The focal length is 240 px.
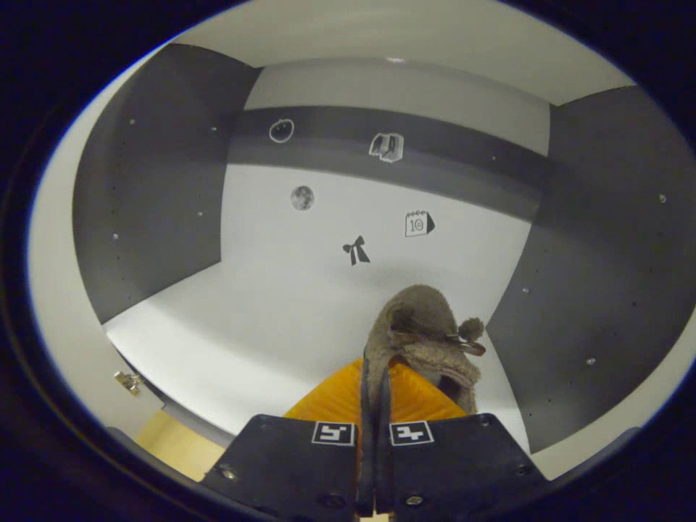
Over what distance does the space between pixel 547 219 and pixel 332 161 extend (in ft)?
0.973

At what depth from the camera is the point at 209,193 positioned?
0.317 m

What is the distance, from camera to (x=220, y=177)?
0.330 m

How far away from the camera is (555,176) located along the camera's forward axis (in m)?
0.184

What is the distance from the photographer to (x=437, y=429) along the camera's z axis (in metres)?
0.055

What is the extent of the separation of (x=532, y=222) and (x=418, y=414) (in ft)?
1.013

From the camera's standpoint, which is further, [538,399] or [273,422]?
[538,399]

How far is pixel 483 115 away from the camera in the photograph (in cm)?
20.7

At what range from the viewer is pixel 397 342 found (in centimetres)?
14.0

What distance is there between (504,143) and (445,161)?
0.093 metres

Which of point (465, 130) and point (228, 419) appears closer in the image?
point (228, 419)

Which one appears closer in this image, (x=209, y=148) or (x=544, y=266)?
(x=544, y=266)

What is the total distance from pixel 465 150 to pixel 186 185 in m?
0.386

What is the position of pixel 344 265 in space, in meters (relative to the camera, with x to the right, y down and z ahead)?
(-0.006, 0.008, 0.341)

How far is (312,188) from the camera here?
12.22 inches

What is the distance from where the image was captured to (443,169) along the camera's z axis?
254 mm

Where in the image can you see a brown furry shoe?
(424, 333)

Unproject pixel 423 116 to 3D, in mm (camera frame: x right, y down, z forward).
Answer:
(90, -214, 233)
